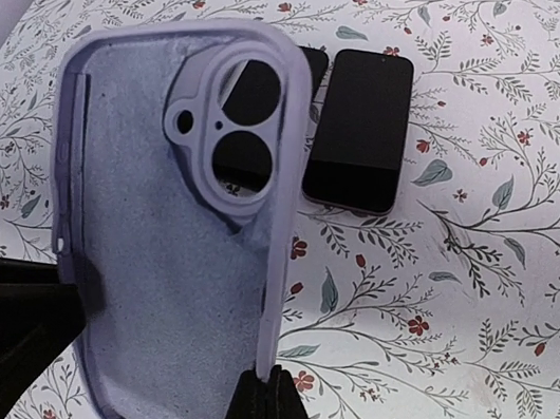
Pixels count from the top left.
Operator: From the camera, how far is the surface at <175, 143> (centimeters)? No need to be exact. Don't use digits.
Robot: nine centimetres
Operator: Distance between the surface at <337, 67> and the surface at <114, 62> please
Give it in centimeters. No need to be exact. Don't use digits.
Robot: twenty-four centimetres
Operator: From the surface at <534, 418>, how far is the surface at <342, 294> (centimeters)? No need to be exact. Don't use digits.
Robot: eighteen centimetres
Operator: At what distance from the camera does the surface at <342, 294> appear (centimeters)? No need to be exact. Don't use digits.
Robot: twenty-four centimetres
